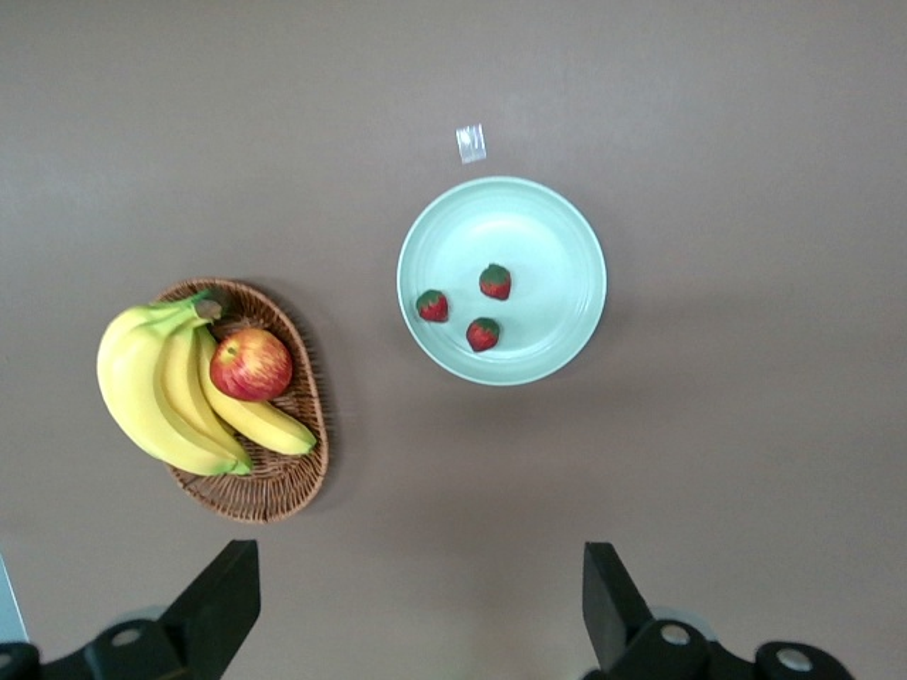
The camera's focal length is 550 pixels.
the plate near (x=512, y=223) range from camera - 0.53 m
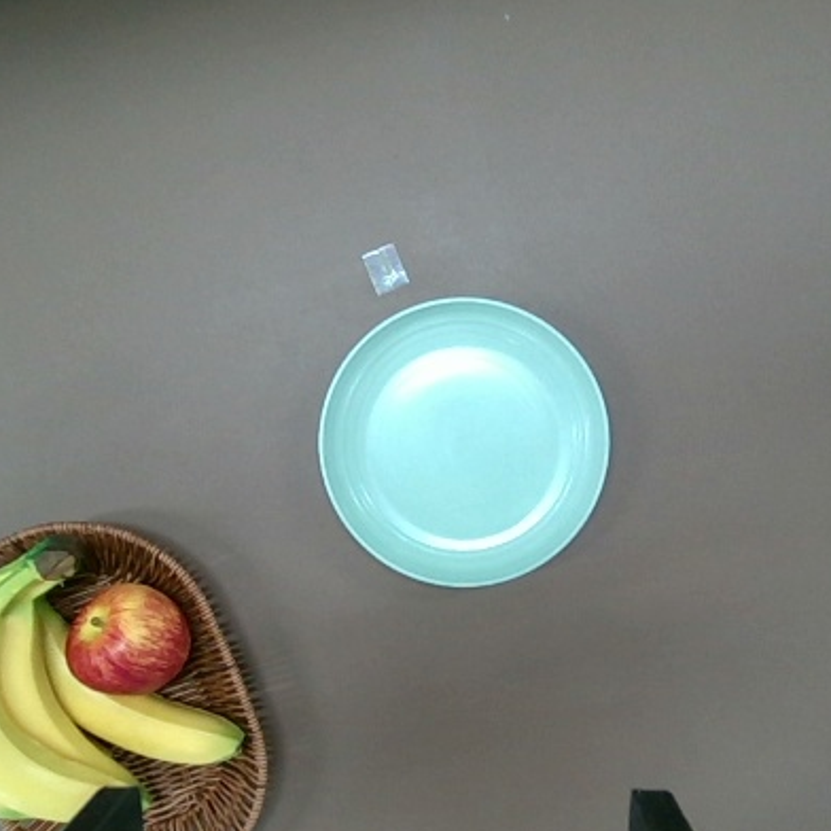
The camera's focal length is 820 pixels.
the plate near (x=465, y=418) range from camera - 0.58 m
